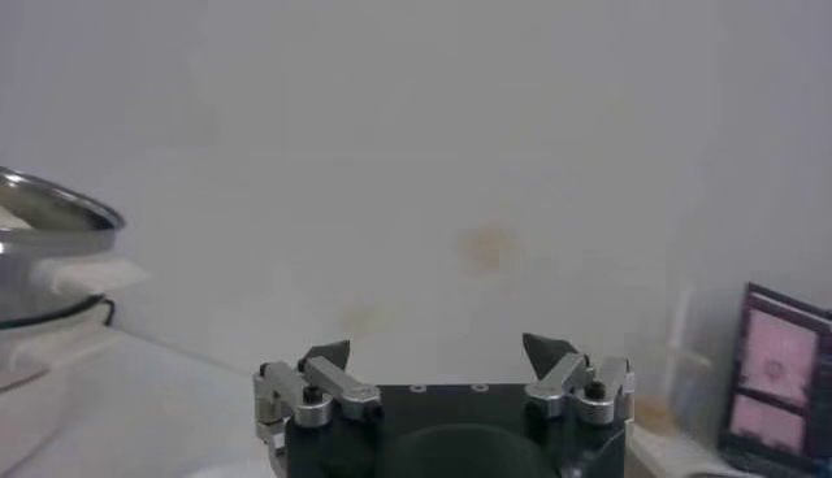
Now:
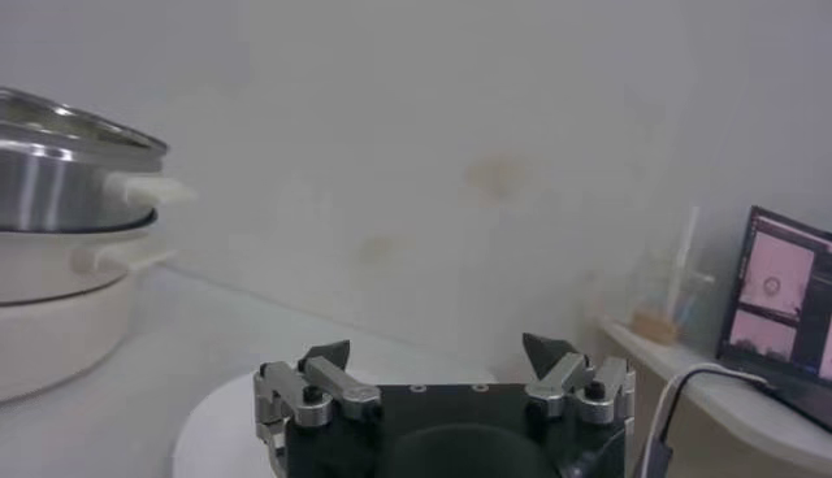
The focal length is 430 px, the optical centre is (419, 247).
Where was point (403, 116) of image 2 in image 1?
[384, 184]
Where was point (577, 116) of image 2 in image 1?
[563, 187]
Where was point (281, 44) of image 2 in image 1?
[262, 111]
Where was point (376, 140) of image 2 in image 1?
[355, 208]
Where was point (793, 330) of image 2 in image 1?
[801, 418]
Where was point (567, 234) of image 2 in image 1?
[554, 308]
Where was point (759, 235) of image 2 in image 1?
[756, 314]
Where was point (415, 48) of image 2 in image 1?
[398, 117]
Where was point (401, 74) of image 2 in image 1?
[382, 143]
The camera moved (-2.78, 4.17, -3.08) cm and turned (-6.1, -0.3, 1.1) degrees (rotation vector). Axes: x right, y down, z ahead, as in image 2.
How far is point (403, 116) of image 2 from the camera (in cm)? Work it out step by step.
Same point in image 1: (384, 184)
Lens distortion: small
Without the rotation = (384, 184) rotated by (6.1, 0.3, -1.1) degrees = (384, 137)
Parallax in y = 137 - 116 = 21 px
Pixels from centre = 137 - 247 = -110 px
Depth = (focal length * move down - pixels from centre * move ahead) / parallax = (430 * 4.17 - (-110) * (-3.08)) / 21 = (1793.1 - 338.8) / 21 = 1454.3 / 21 = 69.3 cm
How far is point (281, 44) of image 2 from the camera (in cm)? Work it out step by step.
Same point in image 1: (262, 111)
Lens distortion: small
Without the rotation = (262, 111) rotated by (6.1, 0.3, -1.1) degrees = (255, 62)
Parallax in x = 255 - 281 = -26 px
Pixels from centre = 255 - 419 = -164 px
Depth = (focal length * move right - pixels from centre * move ahead) / parallax = (430 * (-2.78) - (-164) * (-3.08)) / (-26) = (-1195.4 - 505.12) / (-26) = -1700.52 / (-26) = 65.4 cm
